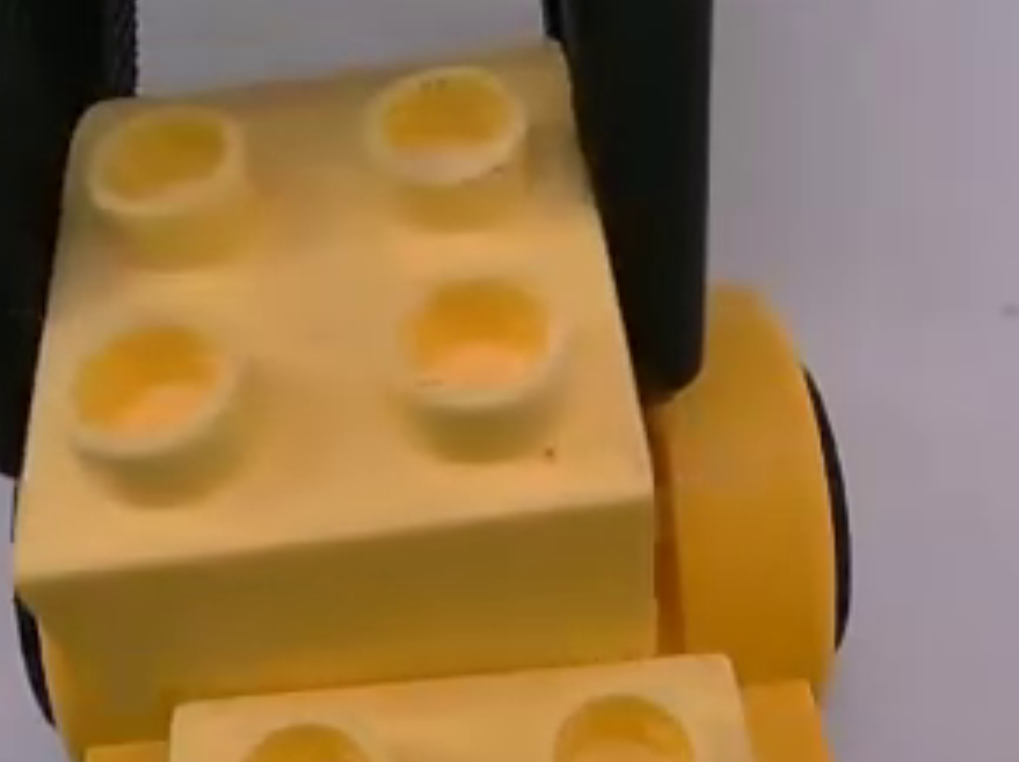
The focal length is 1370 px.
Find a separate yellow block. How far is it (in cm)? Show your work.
Location: (335, 447)
Opposite edges: (28, 438), (621, 338)
Size in the image = √((621 - 28)² + (438 - 338)²) = 601 px
Actual size ≈ 3.4 cm
Depth = focal length × actual size / size in the image = 1370 × 3.4 / 601 = 7.8 cm
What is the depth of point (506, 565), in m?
0.075
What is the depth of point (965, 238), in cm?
15.0
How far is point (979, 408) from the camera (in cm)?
13.6
